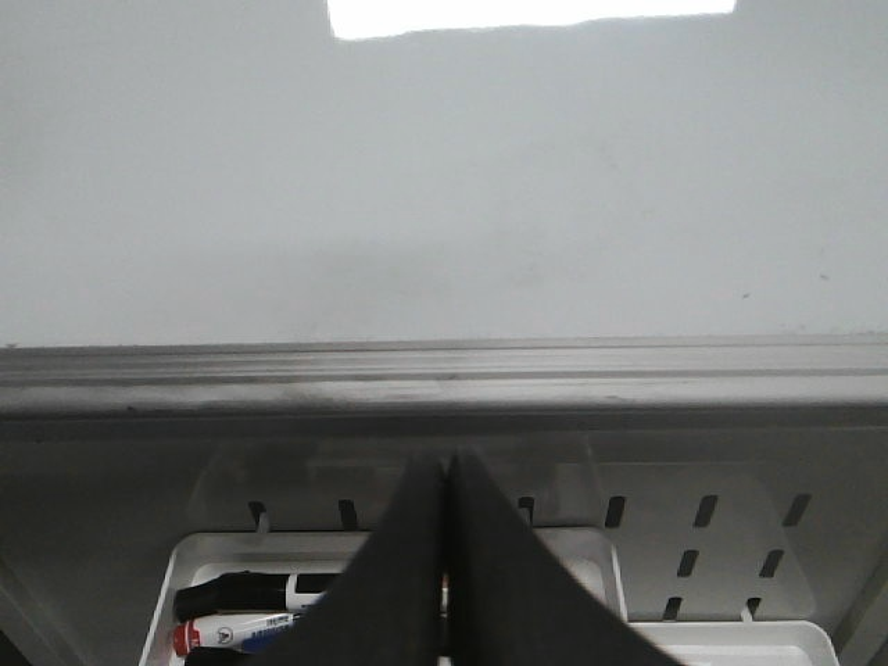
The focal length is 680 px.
jaw alignment to the red-capped marker at pixel <229, 634> - Left 4 in, down 6 in
remaining stroke from the jaw tips to the ledge at pixel <444, 366> - 3 in
the red-capped marker at pixel <229, 634> depth (from camera) - 11 in
